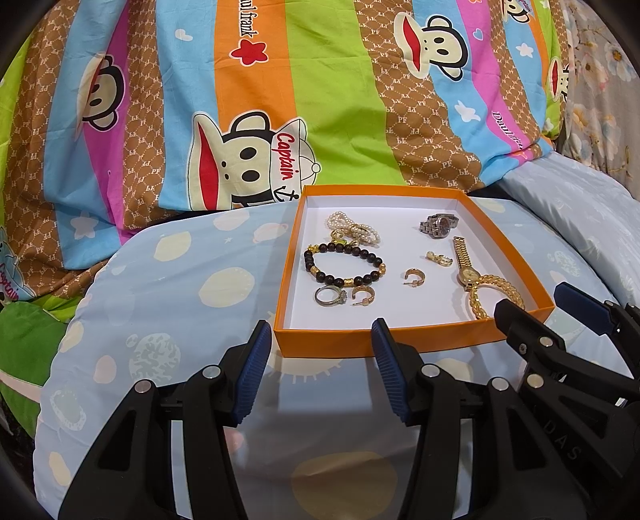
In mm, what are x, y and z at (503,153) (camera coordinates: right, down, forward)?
(359, -208, 350)

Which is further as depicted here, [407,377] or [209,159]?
[209,159]

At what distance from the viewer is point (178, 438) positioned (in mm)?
103

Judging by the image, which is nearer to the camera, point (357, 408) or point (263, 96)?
point (357, 408)

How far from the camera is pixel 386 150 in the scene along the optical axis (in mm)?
372

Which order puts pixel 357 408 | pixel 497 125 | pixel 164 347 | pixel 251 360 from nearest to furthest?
pixel 251 360
pixel 357 408
pixel 164 347
pixel 497 125

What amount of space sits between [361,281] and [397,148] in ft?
0.950

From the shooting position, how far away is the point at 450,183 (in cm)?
36.3

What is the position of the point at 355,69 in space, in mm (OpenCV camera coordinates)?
(63, -339, 339)

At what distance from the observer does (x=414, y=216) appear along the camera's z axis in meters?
0.280

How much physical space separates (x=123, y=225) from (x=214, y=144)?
24.5 centimetres

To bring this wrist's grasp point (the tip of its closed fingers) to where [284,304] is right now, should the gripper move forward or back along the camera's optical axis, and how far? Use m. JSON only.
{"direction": "forward", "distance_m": 0.027}

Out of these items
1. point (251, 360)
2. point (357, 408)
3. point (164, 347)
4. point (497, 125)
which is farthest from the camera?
point (497, 125)

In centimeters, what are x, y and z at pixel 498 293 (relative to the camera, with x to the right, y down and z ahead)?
(16.0, 2.9, 17.7)

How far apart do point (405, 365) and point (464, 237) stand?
0.726ft

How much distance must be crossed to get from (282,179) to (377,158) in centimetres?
16.2

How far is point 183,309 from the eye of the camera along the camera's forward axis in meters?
0.184

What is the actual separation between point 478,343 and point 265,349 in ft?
0.466

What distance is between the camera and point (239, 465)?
3.73 inches

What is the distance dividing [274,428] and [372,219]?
0.759 feet

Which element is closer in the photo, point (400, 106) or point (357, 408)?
point (357, 408)

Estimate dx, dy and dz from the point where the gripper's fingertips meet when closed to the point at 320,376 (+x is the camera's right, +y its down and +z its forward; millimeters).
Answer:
(1, 36, 9)

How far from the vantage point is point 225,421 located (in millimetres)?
63

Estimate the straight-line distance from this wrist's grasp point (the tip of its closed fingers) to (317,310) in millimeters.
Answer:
50

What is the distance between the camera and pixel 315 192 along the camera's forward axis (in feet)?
0.957

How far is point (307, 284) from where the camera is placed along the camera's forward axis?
20.0 cm

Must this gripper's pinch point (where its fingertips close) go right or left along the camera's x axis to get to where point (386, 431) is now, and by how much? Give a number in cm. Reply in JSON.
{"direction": "right", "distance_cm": 3.7}
